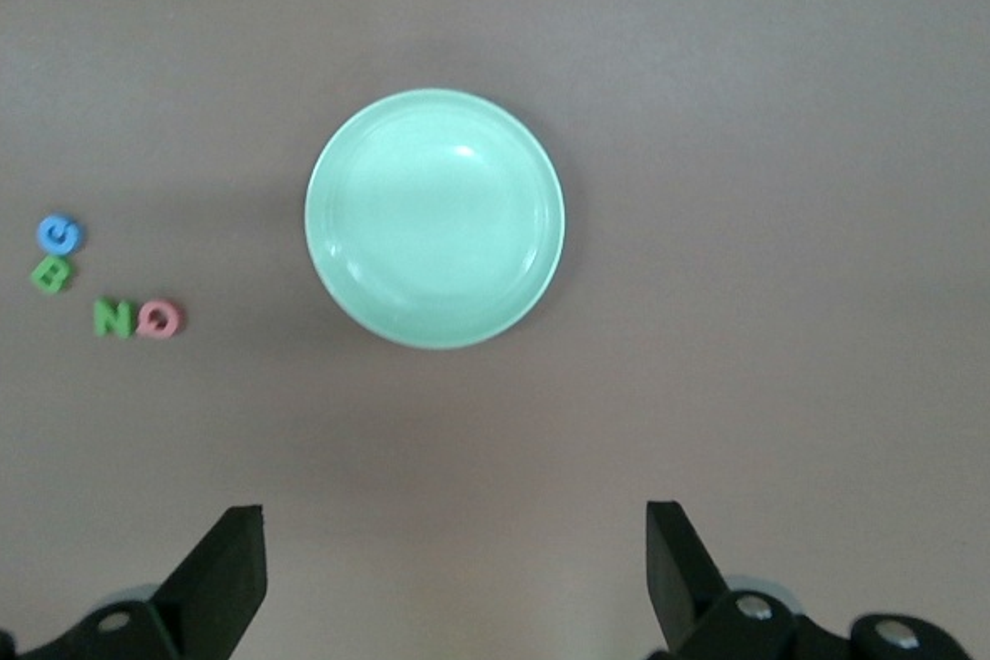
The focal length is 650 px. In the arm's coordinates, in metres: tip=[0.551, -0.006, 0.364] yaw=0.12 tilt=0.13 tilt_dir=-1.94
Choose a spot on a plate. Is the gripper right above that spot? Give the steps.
Plate: at (436, 205)
Where the gripper would land: (507, 249)
Gap right in the picture: about -0.056 m
Gap up in the picture: about 0.035 m
Picture right, in the arm's axes = (cos(yaw), sin(yaw)) = (cos(0.12), sin(0.12)) = (0.993, 0.120)
Picture up, in the arm's axes = (-sin(yaw), cos(yaw)) = (-0.120, 0.993)
Move = gap right * picture right + gap up * picture up = -0.056 * (0.993, 0.120) + 0.035 * (-0.120, 0.993) = (-0.060, 0.028) m
Target = tip + move = (0.551, -0.006) + (-0.060, 0.028) = (0.491, 0.022) m
Distance to move = sqrt((-0.060)^2 + 0.028^2) = 0.066 m
Lined up (within 0.02 m)? 0.066 >= 0.02, so no
